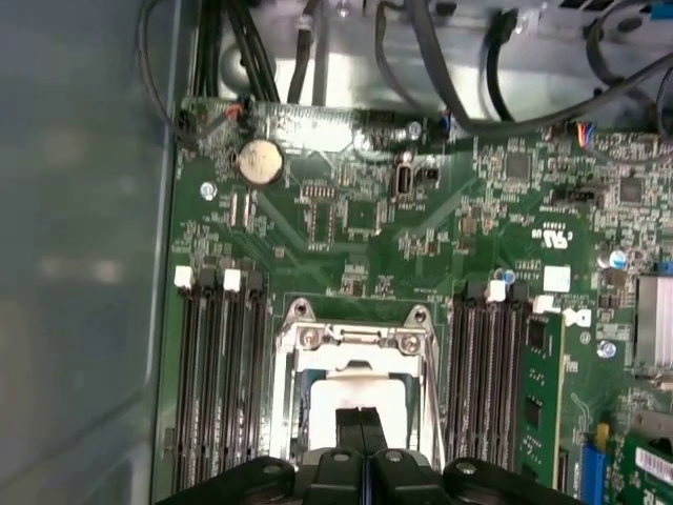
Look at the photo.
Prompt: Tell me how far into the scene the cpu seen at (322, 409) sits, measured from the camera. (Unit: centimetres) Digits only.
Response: 18.2

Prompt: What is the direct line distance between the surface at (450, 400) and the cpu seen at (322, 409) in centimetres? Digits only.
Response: 6.1

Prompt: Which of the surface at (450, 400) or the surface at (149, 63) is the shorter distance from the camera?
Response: surface at (149, 63)

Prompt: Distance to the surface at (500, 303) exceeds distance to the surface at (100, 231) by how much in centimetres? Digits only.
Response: 5.1

